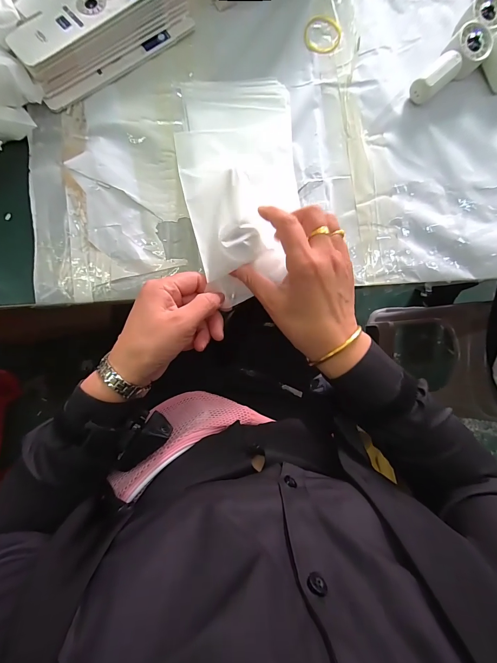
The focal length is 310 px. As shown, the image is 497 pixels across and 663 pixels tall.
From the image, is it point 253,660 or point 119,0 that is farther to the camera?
point 119,0

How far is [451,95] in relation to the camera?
40.7 cm

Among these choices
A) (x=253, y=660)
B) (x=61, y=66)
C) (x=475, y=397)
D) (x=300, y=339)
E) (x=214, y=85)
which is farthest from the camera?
(x=475, y=397)

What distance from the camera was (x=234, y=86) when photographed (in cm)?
37.6

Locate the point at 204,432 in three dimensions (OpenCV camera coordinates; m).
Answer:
(-0.049, 0.113, 0.351)

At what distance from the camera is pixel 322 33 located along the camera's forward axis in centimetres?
39.4

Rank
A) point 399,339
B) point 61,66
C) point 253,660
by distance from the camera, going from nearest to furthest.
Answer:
point 253,660
point 61,66
point 399,339

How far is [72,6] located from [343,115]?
314mm

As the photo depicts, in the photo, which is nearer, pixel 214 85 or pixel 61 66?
pixel 61 66

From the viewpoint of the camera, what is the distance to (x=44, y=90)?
1.100 feet

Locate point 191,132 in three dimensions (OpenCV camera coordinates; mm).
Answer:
(-66, -230, 364)

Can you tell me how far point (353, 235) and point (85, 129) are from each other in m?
0.331

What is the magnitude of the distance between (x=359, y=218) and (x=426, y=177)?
106 millimetres

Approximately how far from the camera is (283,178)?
1.206 ft

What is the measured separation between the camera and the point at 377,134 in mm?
395

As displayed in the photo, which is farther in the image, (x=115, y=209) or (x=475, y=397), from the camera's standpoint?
(x=475, y=397)

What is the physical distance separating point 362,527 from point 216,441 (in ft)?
0.549

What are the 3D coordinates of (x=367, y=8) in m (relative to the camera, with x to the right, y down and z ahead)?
(0.154, -0.417, 0.405)

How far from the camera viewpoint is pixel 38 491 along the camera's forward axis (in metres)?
0.275

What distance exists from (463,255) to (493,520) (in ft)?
0.966

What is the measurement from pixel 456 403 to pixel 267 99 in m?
0.785

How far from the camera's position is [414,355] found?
3.956ft

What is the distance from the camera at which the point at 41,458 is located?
28.1cm
